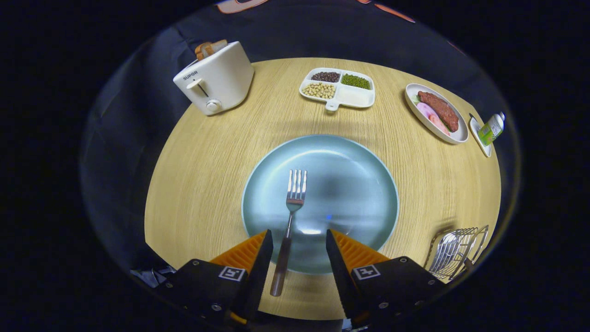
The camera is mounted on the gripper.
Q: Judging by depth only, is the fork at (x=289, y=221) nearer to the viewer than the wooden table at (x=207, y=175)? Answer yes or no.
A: Yes.
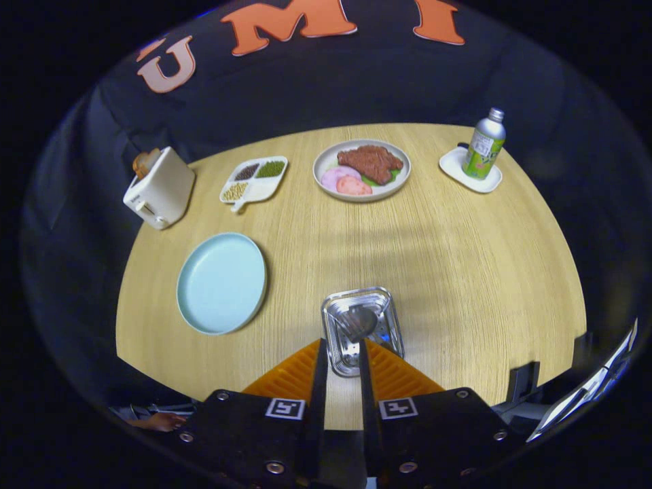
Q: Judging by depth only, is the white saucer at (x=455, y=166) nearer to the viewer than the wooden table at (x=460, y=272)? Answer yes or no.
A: No.
